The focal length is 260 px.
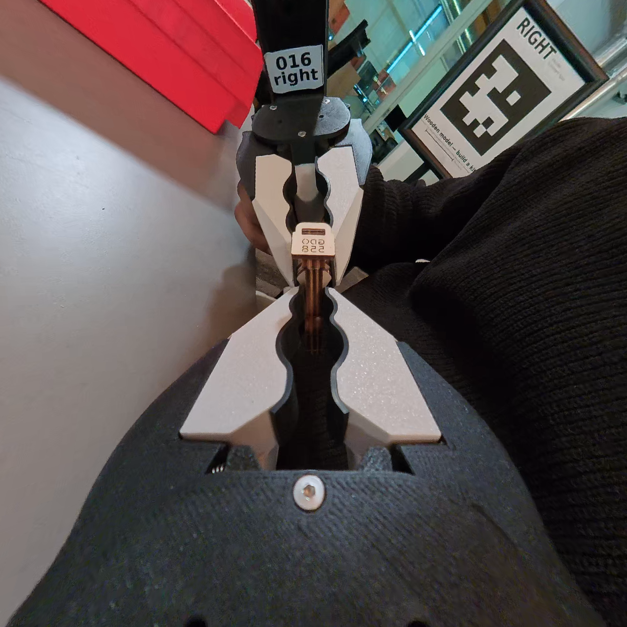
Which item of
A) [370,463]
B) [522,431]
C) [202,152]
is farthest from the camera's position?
[202,152]

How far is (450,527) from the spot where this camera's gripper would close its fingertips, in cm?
12.1

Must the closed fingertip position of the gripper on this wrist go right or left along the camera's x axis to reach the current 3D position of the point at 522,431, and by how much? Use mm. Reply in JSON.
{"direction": "right", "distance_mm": 133}

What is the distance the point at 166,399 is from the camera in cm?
7.3

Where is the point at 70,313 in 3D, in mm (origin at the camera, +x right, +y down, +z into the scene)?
(-118, 0, 128)

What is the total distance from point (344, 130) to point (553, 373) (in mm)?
211

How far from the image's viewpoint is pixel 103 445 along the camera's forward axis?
0.367ft

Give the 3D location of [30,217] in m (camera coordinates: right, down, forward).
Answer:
(-0.148, -0.050, 0.137)

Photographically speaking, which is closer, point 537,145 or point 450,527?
point 450,527

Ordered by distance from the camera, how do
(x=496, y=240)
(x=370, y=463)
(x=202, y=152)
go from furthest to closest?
1. (x=202, y=152)
2. (x=496, y=240)
3. (x=370, y=463)

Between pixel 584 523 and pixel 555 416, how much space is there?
0.165 ft

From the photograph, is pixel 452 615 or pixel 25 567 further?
pixel 25 567

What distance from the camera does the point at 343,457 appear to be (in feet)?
0.63

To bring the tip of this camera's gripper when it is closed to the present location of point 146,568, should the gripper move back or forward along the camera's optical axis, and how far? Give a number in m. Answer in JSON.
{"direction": "back", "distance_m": 0.111}

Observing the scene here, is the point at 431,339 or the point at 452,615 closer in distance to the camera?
the point at 452,615

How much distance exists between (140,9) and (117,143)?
0.453 feet

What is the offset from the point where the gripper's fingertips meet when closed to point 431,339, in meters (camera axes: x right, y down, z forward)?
(0.114, 0.039, 0.102)

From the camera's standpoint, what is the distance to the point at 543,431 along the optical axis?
15.6cm

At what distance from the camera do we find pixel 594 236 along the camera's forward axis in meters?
0.19

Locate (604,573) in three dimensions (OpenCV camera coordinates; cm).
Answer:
(13.3, 11.9, 12.0)

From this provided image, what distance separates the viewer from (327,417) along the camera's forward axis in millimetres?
205

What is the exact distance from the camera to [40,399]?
0.11m

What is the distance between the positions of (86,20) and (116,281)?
0.907ft

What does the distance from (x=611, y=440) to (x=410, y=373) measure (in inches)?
5.67

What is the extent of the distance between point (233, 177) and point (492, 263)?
0.939 ft

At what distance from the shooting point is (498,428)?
0.18m

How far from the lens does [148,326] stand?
0.495 ft
